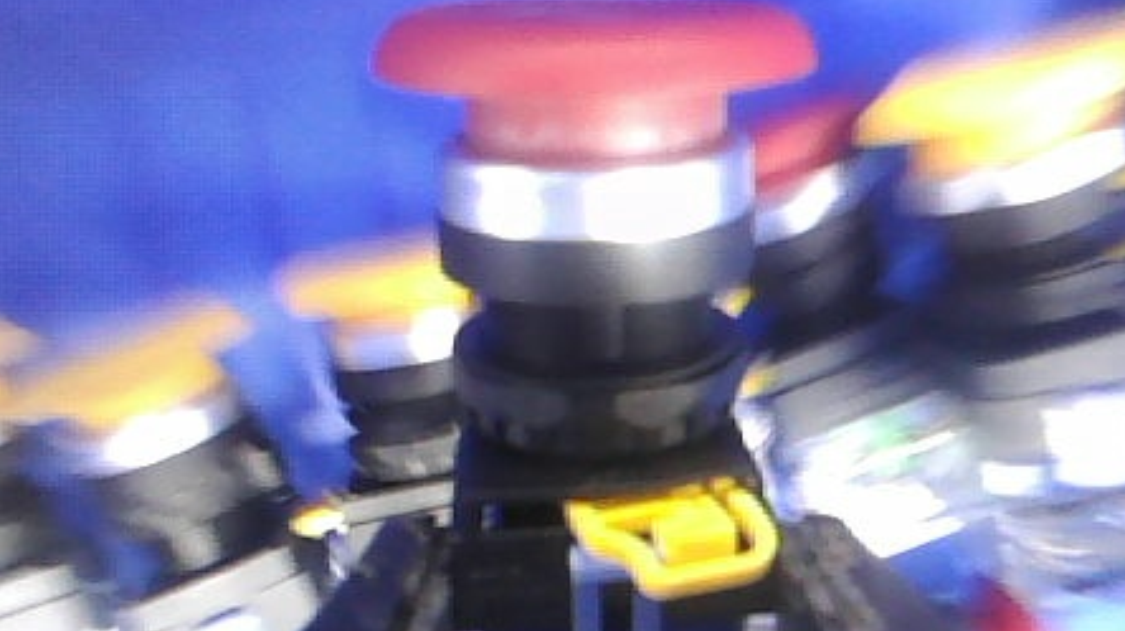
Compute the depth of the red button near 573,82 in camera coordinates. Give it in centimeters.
10.4cm

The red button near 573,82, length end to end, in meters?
0.034m

